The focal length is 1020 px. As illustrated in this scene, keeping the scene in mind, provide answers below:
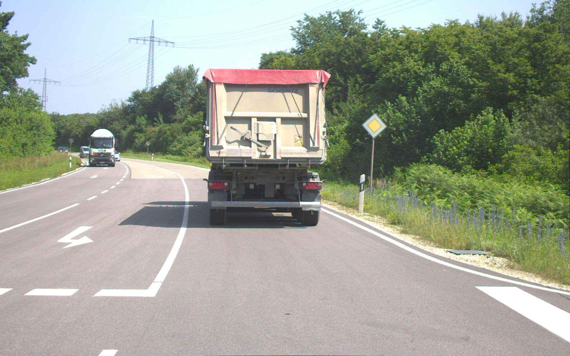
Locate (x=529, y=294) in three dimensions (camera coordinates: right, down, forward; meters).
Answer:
(2.91, 1.41, 12.04)

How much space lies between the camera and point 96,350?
825 cm

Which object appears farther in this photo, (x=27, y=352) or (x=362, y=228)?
(x=362, y=228)

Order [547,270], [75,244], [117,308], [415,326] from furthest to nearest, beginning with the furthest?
[75,244] → [547,270] → [117,308] → [415,326]

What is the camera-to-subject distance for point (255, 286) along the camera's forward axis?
12.4 meters

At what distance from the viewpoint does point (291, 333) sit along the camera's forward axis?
9.15 metres

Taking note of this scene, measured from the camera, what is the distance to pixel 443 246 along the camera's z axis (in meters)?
18.8

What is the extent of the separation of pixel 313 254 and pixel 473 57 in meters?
33.7

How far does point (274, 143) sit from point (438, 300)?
32.0 feet

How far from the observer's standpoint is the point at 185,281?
12726 mm

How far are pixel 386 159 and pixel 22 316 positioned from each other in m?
43.1

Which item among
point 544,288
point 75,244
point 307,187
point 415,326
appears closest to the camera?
point 415,326

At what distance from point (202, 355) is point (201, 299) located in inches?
120

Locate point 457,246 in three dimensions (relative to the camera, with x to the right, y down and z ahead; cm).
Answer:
(319, 132, 1858)

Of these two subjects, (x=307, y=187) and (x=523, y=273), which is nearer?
(x=523, y=273)

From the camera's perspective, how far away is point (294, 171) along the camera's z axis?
20.9 metres

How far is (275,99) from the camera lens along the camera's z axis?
21168 millimetres

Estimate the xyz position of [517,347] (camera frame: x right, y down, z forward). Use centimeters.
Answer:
(199, 146, 861)

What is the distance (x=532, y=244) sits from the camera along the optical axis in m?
16.1

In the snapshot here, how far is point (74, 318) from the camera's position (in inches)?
382

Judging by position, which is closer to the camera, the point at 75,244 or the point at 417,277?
the point at 417,277

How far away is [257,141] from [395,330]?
38.6 ft

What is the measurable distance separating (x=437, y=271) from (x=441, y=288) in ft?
6.40
